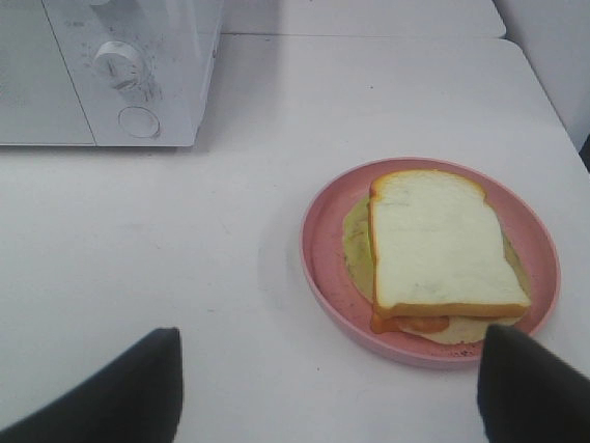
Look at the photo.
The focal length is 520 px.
Q: lateral offset of the sandwich at (x=441, y=254) from the end effector's fingertips.
Estimate: 8.9 cm to the right.

How far apart sideways are the gripper tips and the pink plate at (x=320, y=260), and in what direction?
Around 0.3 cm to the left.

Given the gripper's current pointing direction, how far ahead of the fingertips is the sandwich at (x=441, y=254)?
Around 25.8 cm forward.

I need the approach-axis distance from the fingertips to the pink plate at (x=320, y=260).
Still 30.0 cm.

